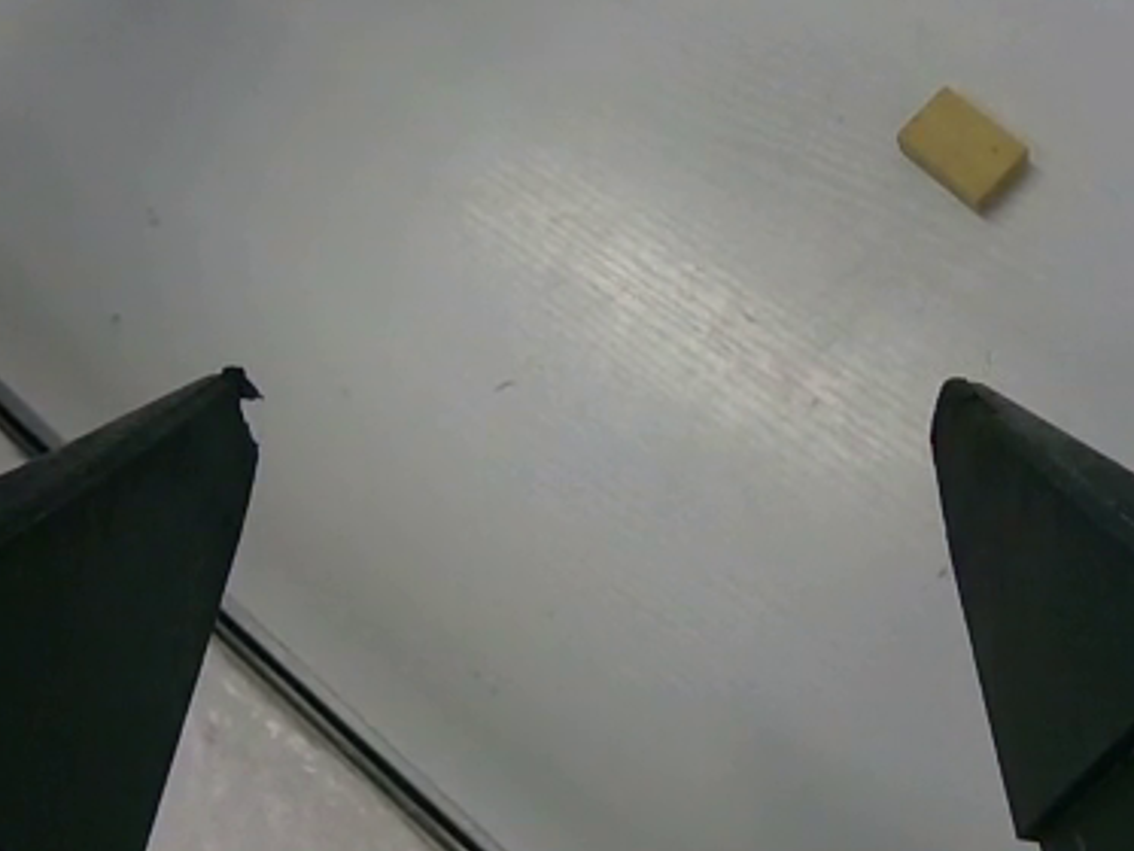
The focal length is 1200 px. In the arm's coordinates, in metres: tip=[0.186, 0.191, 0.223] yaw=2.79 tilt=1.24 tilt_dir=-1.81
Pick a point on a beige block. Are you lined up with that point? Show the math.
Beige block: pixel (965, 144)
Going straight down, the gripper lands at: (856, 563)
Error right in the image ≈ 0.041 m
Error up in the image ≈ 0.116 m
Image right, in the arm's axes = (cos(yaw), sin(yaw)) = (cos(2.79), sin(2.79)) = (-0.939, 0.344)
Image up, in the arm's axes = (-sin(yaw), cos(yaw)) = (-0.344, -0.939)
Move = error right × image right + error up × image up = 0.041 × (-0.939, 0.344) + 0.116 × (-0.344, -0.939) = (-0.078, -0.095) m
Target = tip + move = (0.186, 0.191) + (-0.078, -0.095) = (0.108, 0.096) m
Length of the move = √((-0.078)² + (-0.095)²) = 0.123 m
Lined up (within 0.02 m)? 0.123 ≥ 0.02, so no
